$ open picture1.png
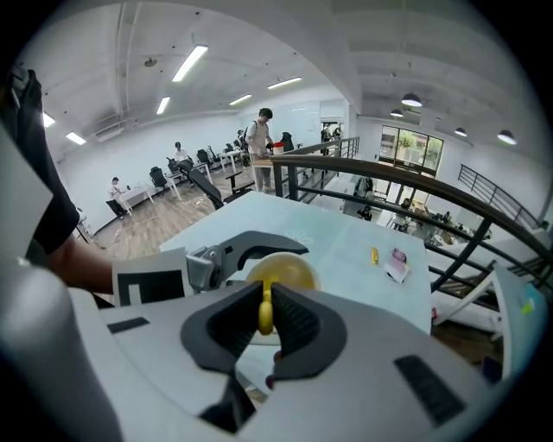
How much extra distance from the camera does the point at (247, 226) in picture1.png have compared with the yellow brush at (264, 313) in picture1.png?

0.59 m, approximately.

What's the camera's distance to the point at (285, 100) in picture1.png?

Maybe 3.68 m.

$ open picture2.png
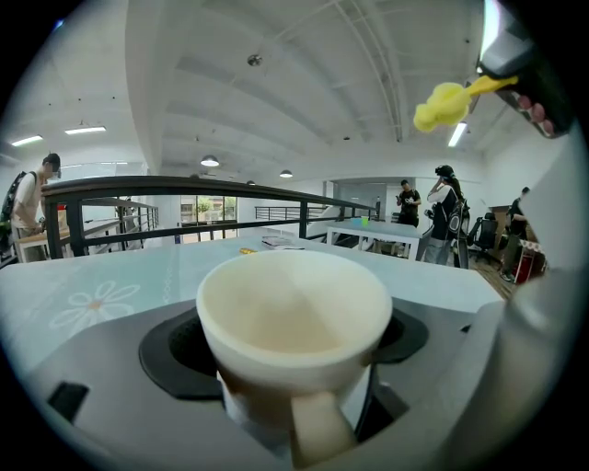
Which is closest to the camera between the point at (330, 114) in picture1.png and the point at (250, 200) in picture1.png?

That would be the point at (250, 200) in picture1.png.

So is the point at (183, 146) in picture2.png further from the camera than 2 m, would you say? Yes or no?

Yes.

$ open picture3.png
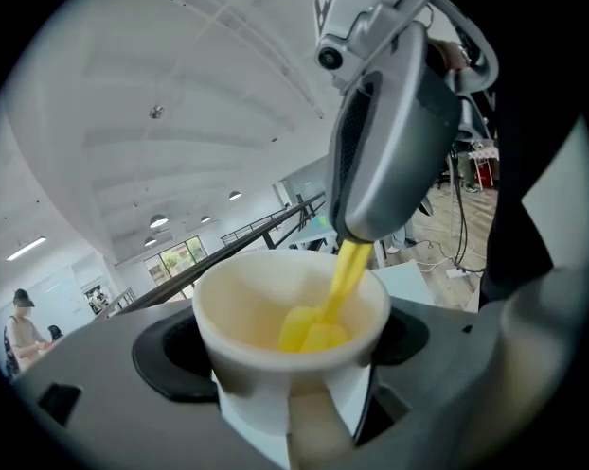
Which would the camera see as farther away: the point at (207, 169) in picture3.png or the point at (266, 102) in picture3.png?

That would be the point at (207, 169) in picture3.png.

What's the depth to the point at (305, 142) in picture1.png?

Its depth is about 4.22 m.

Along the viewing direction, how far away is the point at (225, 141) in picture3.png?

The depth is 3.30 m.

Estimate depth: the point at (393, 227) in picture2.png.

Close to 1.21 m.

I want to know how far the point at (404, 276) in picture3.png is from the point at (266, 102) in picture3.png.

~4.04 m

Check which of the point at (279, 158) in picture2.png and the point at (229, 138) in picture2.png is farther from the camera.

It would be the point at (279, 158) in picture2.png.

